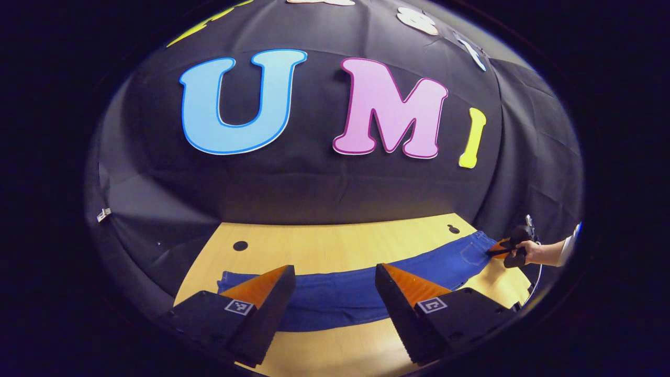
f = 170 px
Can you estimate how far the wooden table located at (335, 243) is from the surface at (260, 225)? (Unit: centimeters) approx. 28.8 cm
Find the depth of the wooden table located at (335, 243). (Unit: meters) approx. 0.530 m
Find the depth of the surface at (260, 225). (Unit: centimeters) approx. 57.1 cm
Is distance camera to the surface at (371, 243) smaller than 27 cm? no
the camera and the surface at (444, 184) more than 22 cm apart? yes
